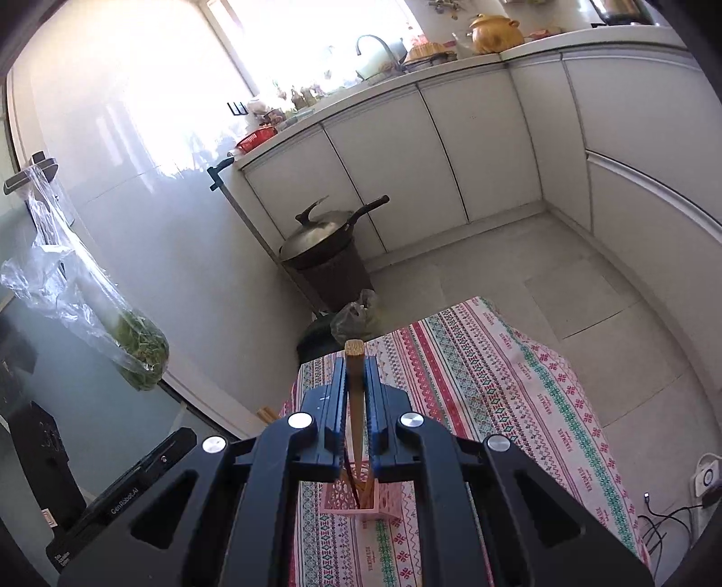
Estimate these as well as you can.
Relative to the camera, is pixel [421, 389] farther off than pixel [374, 286]?
Answer:
No.
How far off is pixel [258, 104] from whoever took this picture? Use m.
Answer:
1.265
I'd like to know which is nearer the camera: pixel [317, 418] or pixel [472, 224].
Answer:
pixel [317, 418]
